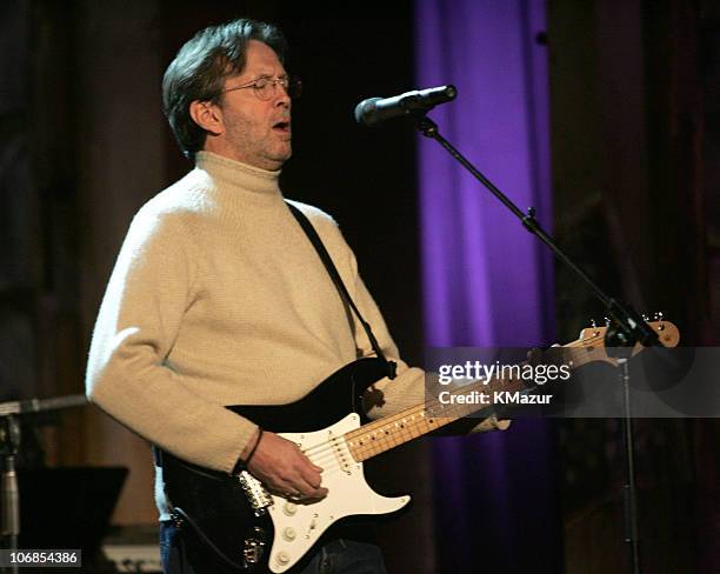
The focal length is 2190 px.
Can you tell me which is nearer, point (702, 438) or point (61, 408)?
point (702, 438)

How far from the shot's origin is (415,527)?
7.76m

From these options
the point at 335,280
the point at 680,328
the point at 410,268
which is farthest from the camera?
the point at 410,268

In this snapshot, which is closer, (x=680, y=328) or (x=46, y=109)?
(x=680, y=328)

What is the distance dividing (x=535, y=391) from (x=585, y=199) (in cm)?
227

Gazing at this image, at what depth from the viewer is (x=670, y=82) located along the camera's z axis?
6.84 m

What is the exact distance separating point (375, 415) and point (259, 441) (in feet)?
2.72

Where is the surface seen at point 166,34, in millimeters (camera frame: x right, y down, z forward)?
(-778, -1014, 8789)

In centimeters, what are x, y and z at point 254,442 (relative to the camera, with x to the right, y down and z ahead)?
(-21, 32, 444)

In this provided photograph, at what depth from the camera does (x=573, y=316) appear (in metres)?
7.13

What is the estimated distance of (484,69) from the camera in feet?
24.7

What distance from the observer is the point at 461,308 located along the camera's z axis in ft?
24.8

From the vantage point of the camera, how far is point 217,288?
15.4 ft

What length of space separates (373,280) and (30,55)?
1.92 m

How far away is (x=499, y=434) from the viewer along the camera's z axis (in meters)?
7.40

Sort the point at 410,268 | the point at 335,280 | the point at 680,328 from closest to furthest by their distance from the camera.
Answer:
1. the point at 335,280
2. the point at 680,328
3. the point at 410,268

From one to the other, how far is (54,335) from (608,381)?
3.63m

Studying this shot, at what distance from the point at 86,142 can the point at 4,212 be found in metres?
0.44

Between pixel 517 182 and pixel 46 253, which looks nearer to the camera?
pixel 517 182

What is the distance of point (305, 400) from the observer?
4.70m

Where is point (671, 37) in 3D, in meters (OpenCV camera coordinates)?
(0.98, -0.78, 6.86)

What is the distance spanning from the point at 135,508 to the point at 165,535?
4.24 metres

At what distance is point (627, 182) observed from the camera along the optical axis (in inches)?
276
